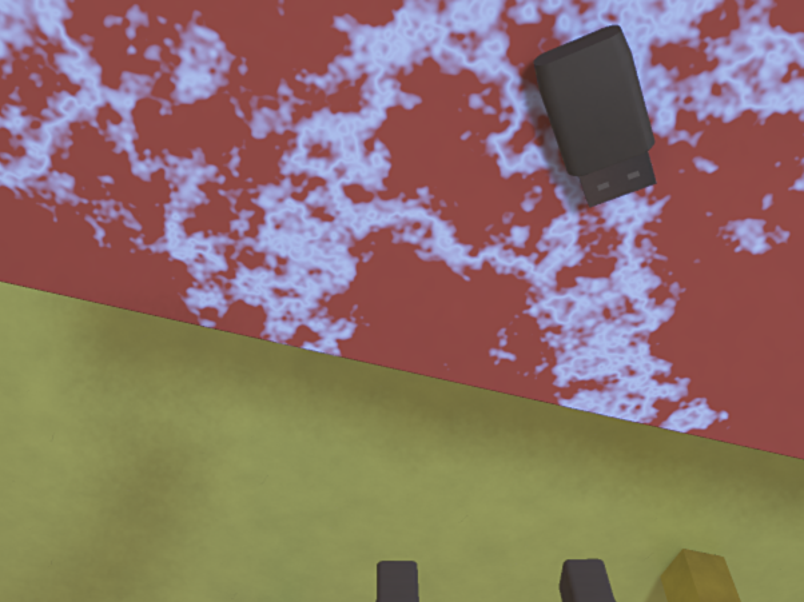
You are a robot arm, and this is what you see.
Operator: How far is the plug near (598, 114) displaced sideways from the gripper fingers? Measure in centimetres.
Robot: 2.9 centimetres to the right
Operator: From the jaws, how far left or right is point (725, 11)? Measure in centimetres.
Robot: 5.4 centimetres to the right
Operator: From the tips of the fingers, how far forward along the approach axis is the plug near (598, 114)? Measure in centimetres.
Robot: 8.0 centimetres
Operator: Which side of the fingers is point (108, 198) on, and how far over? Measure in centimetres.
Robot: 8.7 centimetres to the left
